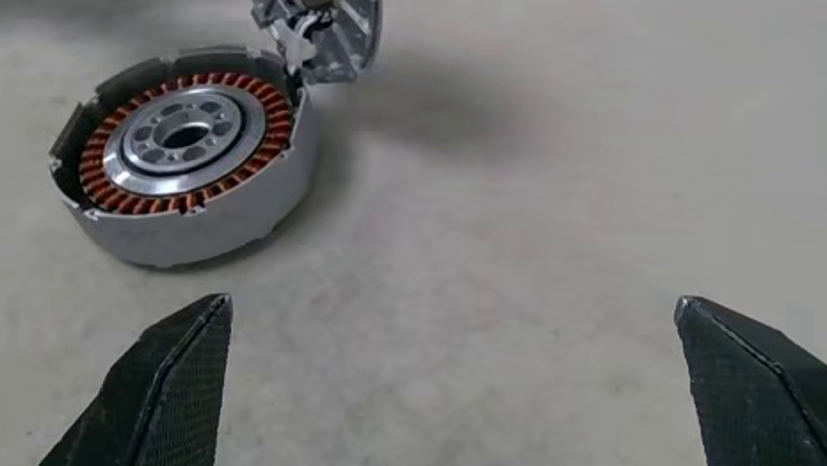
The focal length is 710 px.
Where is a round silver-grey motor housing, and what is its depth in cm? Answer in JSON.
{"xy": [187, 155], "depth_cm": 21.3}
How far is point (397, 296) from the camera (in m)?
0.194
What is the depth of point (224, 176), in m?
0.204
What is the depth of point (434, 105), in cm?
24.4
